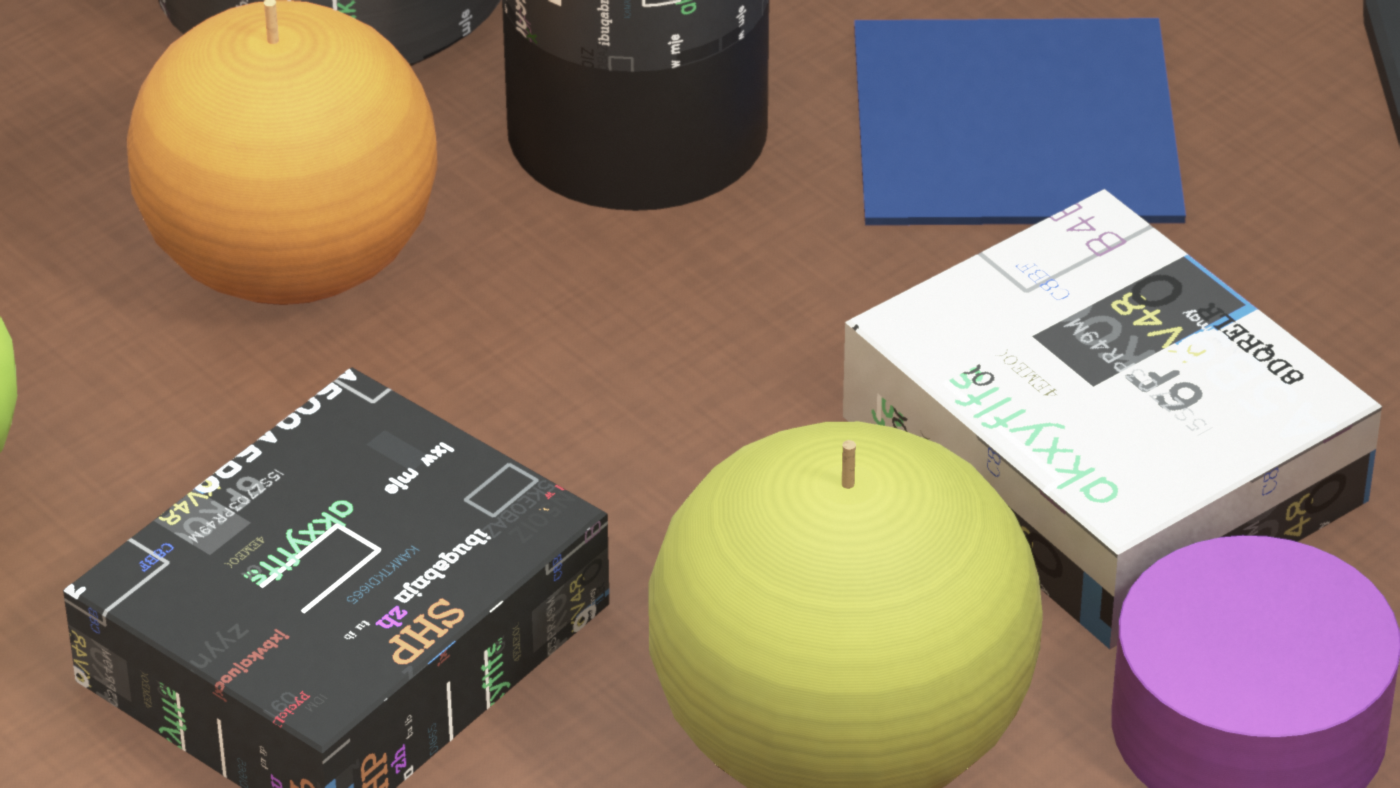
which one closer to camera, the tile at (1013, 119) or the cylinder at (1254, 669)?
The cylinder
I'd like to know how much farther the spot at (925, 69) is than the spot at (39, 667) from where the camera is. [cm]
Approximately 13.8 cm
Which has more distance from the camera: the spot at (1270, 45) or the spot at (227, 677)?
The spot at (1270, 45)
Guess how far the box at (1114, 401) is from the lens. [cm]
Approximately 91.8 cm
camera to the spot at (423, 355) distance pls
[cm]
Approximately 97.2 cm
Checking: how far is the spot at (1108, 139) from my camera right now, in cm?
Approximately 102.2 cm
